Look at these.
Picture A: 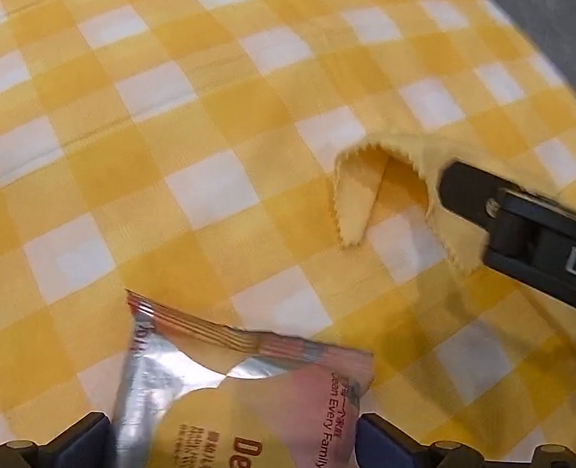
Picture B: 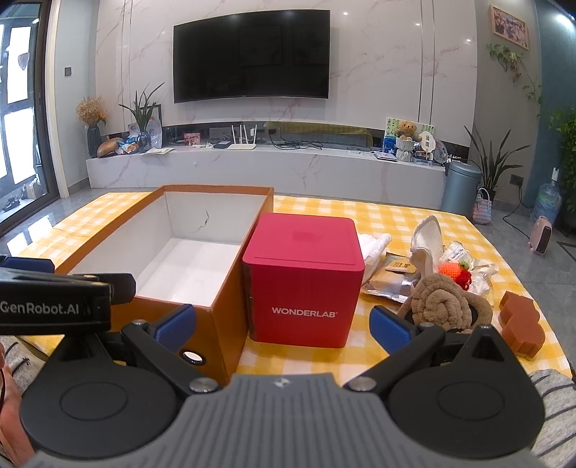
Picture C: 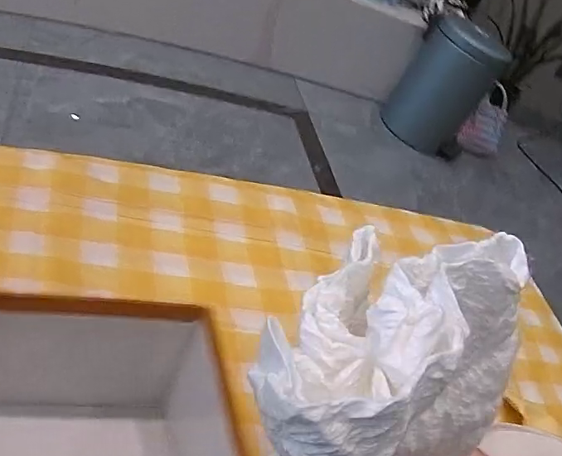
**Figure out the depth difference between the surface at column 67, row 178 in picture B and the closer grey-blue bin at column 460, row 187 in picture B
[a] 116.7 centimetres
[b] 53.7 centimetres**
[b] 53.7 centimetres

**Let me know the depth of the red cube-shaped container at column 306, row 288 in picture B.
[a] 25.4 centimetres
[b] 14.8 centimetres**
[a] 25.4 centimetres

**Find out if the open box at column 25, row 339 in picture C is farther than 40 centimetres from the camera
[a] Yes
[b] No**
[b] No

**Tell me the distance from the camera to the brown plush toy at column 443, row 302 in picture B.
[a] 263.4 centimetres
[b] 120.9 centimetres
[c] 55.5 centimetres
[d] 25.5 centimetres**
[d] 25.5 centimetres

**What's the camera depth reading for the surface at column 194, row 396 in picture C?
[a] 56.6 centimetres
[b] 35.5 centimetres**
[b] 35.5 centimetres

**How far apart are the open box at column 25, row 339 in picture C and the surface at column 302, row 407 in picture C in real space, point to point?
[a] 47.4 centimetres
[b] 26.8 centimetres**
[b] 26.8 centimetres

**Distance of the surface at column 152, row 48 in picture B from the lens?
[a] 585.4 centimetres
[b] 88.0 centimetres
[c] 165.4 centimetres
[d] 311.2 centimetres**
[c] 165.4 centimetres

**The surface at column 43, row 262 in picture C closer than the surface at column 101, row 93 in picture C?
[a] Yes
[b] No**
[a] Yes

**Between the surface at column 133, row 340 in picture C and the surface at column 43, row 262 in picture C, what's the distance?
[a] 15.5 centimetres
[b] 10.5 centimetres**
[a] 15.5 centimetres

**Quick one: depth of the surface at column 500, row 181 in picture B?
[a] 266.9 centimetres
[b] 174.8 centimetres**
[b] 174.8 centimetres

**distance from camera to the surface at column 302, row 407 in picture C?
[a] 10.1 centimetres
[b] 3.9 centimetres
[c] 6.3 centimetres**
[a] 10.1 centimetres

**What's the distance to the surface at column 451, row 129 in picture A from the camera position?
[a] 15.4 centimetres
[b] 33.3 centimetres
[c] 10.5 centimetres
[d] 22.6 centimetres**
[d] 22.6 centimetres

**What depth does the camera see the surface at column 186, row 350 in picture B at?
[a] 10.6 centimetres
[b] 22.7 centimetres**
[b] 22.7 centimetres

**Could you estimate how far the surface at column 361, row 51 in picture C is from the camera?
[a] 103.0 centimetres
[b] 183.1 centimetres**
[b] 183.1 centimetres

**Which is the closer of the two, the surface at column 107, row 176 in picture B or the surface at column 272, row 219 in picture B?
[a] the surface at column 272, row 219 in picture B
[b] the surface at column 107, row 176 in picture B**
[a] the surface at column 272, row 219 in picture B

